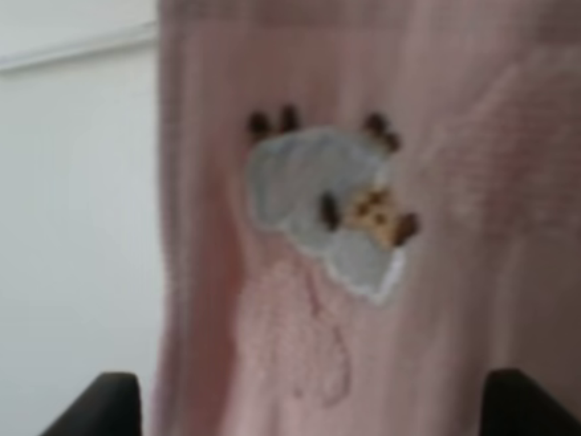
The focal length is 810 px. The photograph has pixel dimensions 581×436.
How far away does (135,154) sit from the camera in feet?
0.930

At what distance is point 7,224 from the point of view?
1.214 feet

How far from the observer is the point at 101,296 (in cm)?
31.5

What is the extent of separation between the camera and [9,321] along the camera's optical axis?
38.2 cm

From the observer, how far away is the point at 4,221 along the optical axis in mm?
372

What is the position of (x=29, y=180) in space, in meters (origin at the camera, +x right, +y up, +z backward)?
(-0.112, 0.016, -0.348)

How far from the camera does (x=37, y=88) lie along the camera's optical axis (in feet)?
1.086

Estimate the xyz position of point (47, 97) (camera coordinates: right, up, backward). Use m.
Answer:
(-0.098, 0.049, -0.326)

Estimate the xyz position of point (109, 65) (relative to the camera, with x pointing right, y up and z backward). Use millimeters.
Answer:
(-65, 55, -288)

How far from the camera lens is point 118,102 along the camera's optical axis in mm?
287

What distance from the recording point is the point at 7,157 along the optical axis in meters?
0.361

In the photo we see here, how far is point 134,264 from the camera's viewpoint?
294mm
